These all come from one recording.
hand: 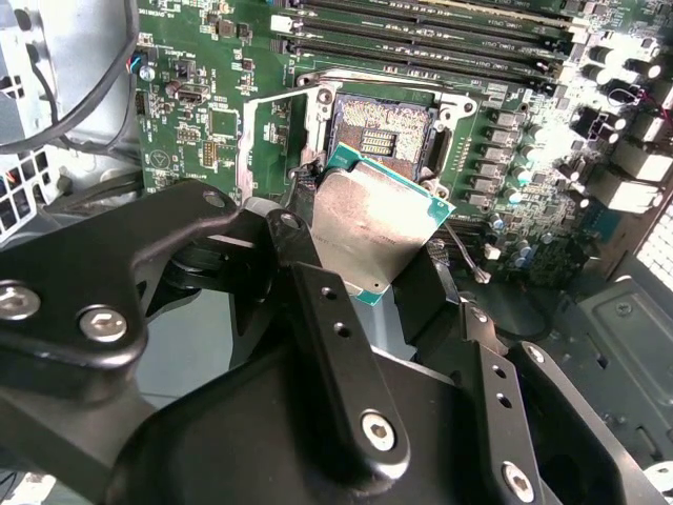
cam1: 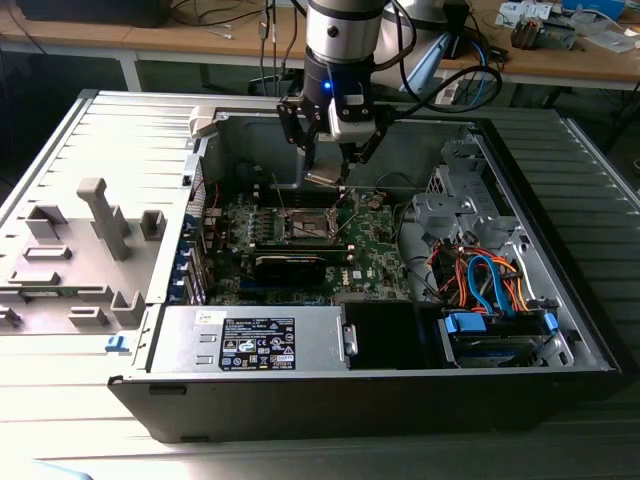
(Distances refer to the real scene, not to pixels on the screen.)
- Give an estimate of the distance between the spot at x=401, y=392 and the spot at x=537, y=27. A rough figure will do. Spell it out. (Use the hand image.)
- two hundred fifteen millimetres
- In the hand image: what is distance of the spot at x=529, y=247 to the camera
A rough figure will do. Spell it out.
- two hundred eighty-four millimetres
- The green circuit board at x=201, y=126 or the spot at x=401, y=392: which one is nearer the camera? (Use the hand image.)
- the spot at x=401, y=392
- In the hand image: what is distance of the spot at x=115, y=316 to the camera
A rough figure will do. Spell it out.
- sixty-six millimetres
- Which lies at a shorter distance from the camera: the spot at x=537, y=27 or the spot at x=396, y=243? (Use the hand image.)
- the spot at x=396, y=243
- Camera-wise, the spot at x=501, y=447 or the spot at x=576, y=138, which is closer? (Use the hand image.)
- the spot at x=501, y=447
